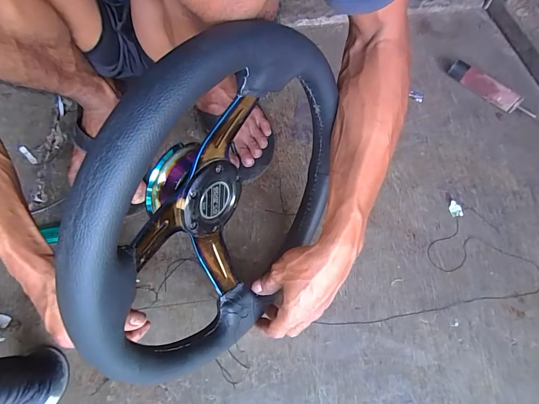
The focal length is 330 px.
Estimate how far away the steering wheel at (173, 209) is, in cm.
34.1
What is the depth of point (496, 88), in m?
0.600
